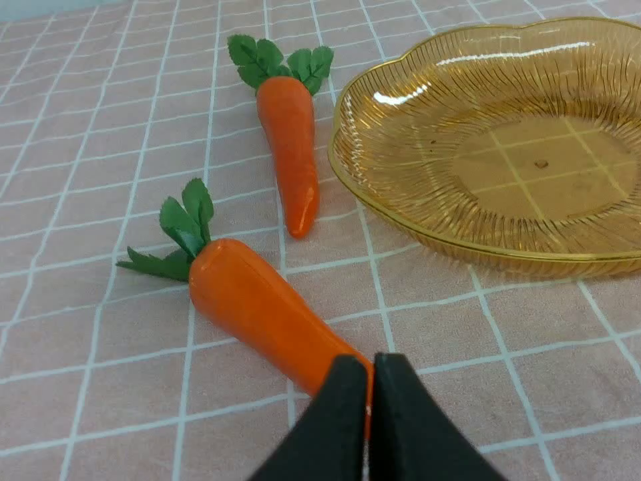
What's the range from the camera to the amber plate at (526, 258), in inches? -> 9.9 inches, roughly.
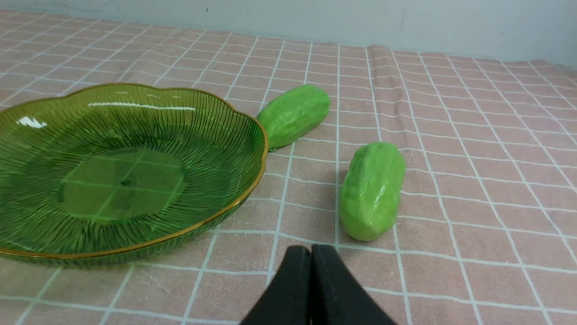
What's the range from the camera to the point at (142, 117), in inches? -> 16.3 inches, roughly.
